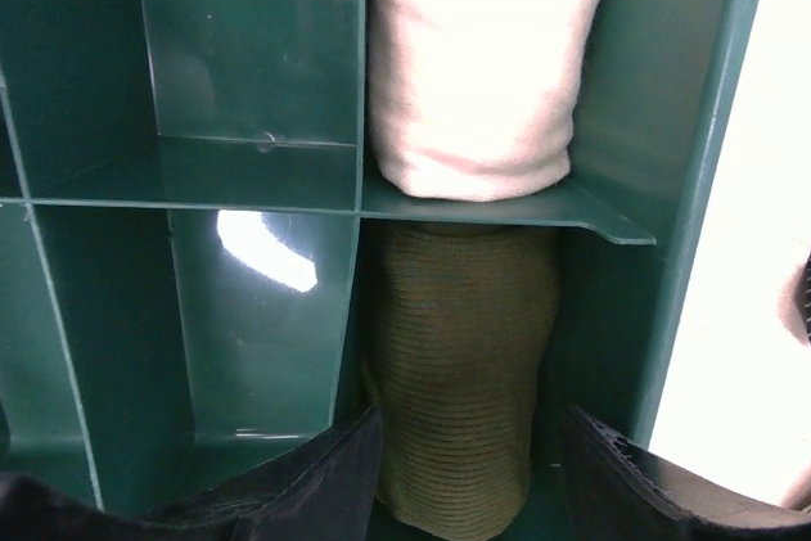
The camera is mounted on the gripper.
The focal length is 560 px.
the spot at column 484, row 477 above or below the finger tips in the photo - Below.
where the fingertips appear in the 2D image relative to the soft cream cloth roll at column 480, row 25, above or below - Below.
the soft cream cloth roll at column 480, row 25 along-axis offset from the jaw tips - 0.031m.
